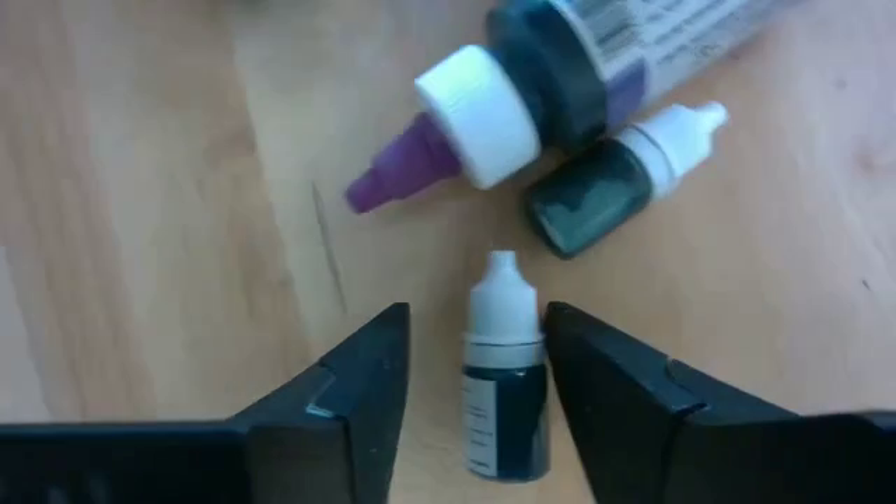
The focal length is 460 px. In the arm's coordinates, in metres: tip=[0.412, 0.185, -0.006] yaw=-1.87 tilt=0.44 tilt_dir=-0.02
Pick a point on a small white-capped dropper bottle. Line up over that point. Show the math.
Small white-capped dropper bottle: pixel (503, 367)
Going straight down, the gripper lands at: (491, 330)
Gap right in the image ≈ 0.004 m
Gap up in the image ≈ -0.005 m
Image right, in the arm's axes = (cos(yaw), sin(yaw)) = (cos(-1.87), sin(-1.87)) = (-0.295, -0.956)
Image up, in the arm's axes = (-sin(yaw), cos(yaw)) = (0.956, -0.295)
Move = gap right * image right + gap up * image up = 0.004 * (-0.295, -0.956) + (-0.005) * (0.956, -0.295) = (-0.006, -0.002) m
Goal = tip + move = (0.412, 0.185) + (-0.006, -0.002) = (0.406, 0.183) m
Distance to move = sqrt((-0.006)^2 + (-0.002)^2) = 0.006 m
Lined up before the move (within 0.02 m)? 0.006 < 0.02, so yes
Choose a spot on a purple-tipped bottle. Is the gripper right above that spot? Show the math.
Purple-tipped bottle: pixel (560, 77)
Going straight down, the gripper lands at: (491, 330)
Gap right in the image ≈ 0.014 m
Gap up in the image ≈ 0.048 m
Image right, in the arm's axes = (cos(yaw), sin(yaw)) = (cos(-1.87), sin(-1.87)) = (-0.295, -0.956)
Image up, in the arm's axes = (-sin(yaw), cos(yaw)) = (0.956, -0.295)
Move = gap right * image right + gap up * image up = 0.014 * (-0.295, -0.956) + 0.048 * (0.956, -0.295) = (0.042, -0.028) m
Goal = tip + move = (0.412, 0.185) + (0.042, -0.028) = (0.454, 0.157) m
Distance to move = sqrt(0.042^2 + (-0.028)^2) = 0.050 m
Lined up (within 0.02 m)? 0.050 >= 0.02, so no
